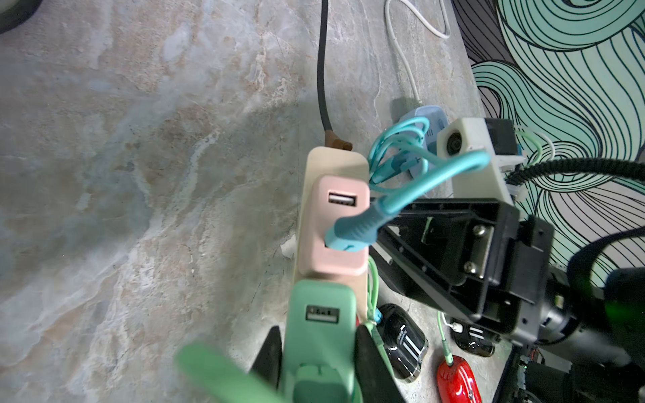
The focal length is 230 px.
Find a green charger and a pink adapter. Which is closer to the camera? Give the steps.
Green charger: at (316, 375), depth ≈ 7.6 cm
Pink adapter: at (339, 197), depth ≈ 9.8 cm
Comparison: 7.6 < 9.8
Closer to the camera: green charger
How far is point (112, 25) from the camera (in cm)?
15.9
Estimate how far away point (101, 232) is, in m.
0.14
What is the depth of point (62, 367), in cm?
12.8
